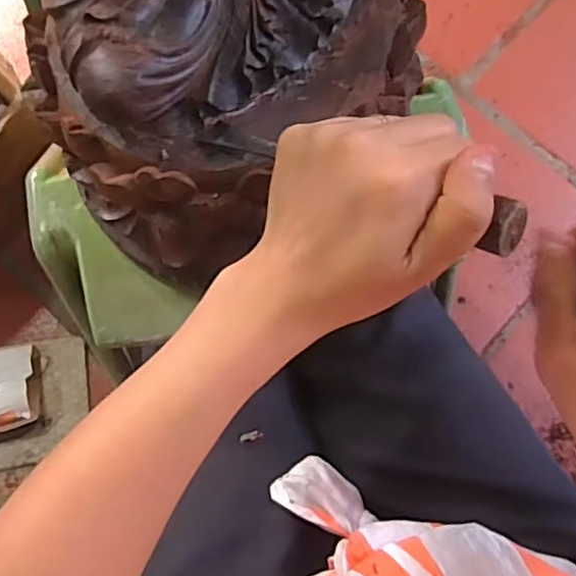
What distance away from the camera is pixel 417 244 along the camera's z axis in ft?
0.775

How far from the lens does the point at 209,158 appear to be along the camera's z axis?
1.057ft

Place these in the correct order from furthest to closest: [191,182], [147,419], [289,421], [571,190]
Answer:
[571,190]
[289,421]
[191,182]
[147,419]

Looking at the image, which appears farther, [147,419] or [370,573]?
[370,573]

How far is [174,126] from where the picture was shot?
1.053ft

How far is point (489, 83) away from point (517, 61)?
0.046 m

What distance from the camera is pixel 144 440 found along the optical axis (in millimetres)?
264

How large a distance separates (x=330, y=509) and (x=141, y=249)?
0.670 ft

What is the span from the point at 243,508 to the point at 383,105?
0.266 metres

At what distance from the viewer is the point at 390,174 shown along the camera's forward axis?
22.7 centimetres

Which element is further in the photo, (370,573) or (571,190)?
(571,190)

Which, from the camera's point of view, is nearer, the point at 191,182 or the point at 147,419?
the point at 147,419

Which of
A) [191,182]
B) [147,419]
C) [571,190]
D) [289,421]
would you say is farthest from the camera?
[571,190]

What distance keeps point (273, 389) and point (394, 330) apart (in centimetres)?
10.1

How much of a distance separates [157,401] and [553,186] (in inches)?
23.75

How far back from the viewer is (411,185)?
227 mm

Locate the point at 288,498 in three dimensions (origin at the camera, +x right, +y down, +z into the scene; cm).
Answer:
(0.0, 13.6, 42.0)

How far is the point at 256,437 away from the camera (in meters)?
0.449

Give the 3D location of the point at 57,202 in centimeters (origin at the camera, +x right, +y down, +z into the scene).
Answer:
(-15.9, -6.0, 43.7)

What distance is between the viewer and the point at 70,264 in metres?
0.438

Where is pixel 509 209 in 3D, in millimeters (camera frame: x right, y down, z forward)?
(82, -30, 235)

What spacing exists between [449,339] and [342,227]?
259mm

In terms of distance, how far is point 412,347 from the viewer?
0.458 metres
